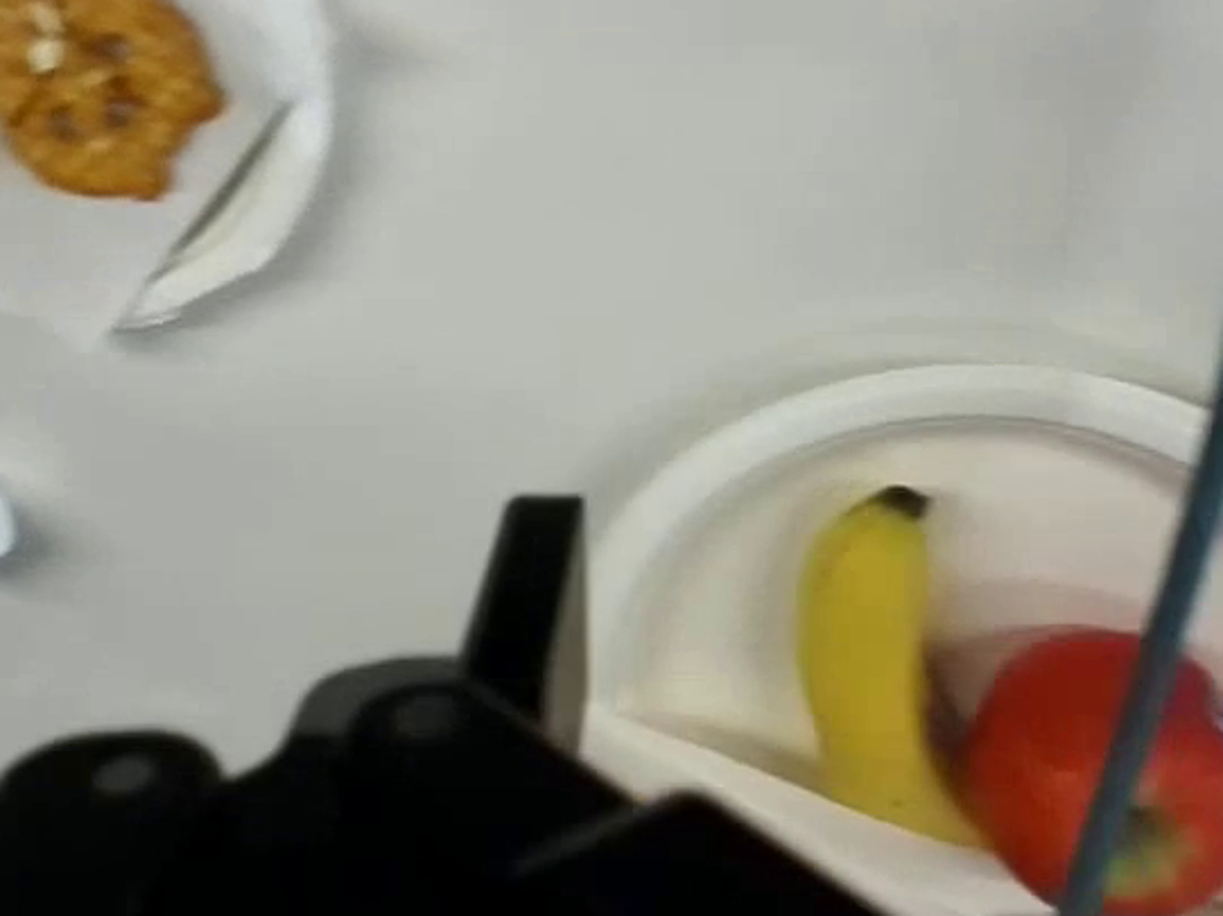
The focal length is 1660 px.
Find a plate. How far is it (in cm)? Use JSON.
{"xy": [238, 240], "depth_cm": 40.8}
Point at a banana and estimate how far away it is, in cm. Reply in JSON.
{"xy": [860, 591], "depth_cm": 42.6}
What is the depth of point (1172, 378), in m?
0.415
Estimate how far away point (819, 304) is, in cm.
41.3
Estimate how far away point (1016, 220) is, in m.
0.395
